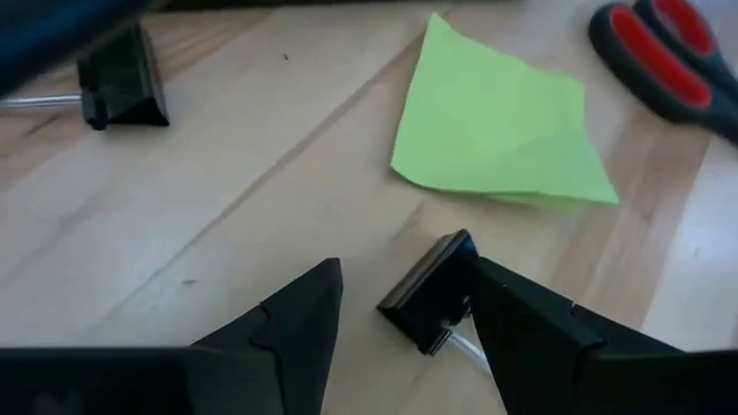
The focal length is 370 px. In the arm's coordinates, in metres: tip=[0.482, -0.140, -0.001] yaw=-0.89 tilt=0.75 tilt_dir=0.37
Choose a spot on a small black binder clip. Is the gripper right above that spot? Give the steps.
Small black binder clip: at (429, 293)
Spot straight below the gripper: (406, 276)
Gap right in the image ≈ 0.004 m
Gap up in the image ≈ -0.006 m
Image right, in the arm's axes = (cos(yaw), sin(yaw)) = (cos(-0.89), sin(-0.89)) = (0.629, -0.777)
Image up, in the arm's axes = (-sin(yaw), cos(yaw)) = (0.777, 0.629)
Move = gap right × image right + gap up × image up = 0.004 × (0.629, -0.777) + (-0.006) × (0.777, 0.629) = (-0.002, -0.007) m
Goal = tip + move = (0.482, -0.140) + (-0.002, -0.007) = (0.480, -0.147) m
Distance to move = √((-0.002)² + (-0.007)²) = 0.007 m
Lined up (within 0.02 m)? 0.007 < 0.02, so yes
